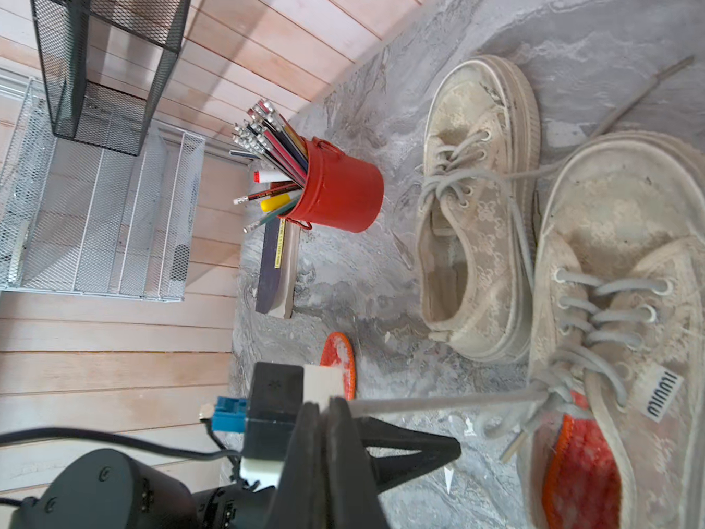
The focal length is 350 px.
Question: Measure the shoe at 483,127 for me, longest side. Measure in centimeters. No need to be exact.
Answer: 24 cm

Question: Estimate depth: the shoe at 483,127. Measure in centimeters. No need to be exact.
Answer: 29 cm

